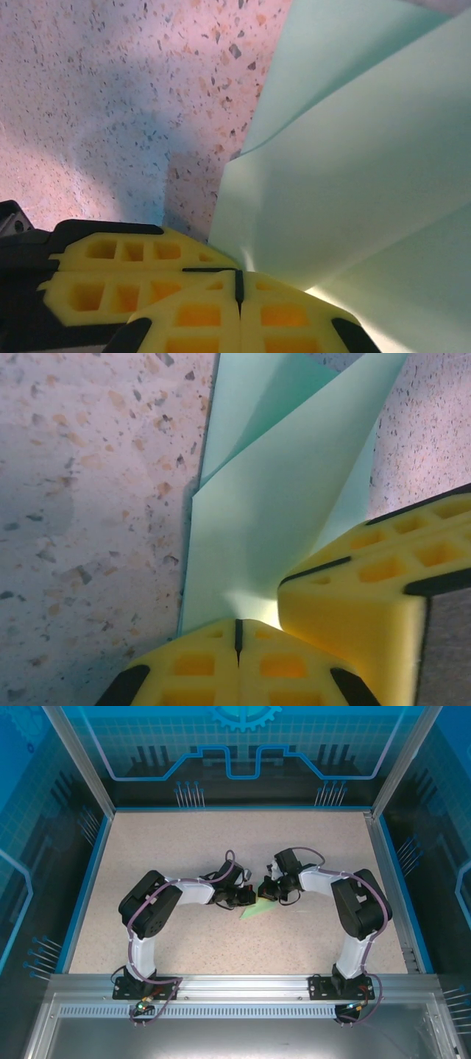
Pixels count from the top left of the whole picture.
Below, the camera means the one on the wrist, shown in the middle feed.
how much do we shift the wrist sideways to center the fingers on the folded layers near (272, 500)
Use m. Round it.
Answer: right: 0.01 m
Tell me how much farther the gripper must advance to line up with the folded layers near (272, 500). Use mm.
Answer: around 26 mm
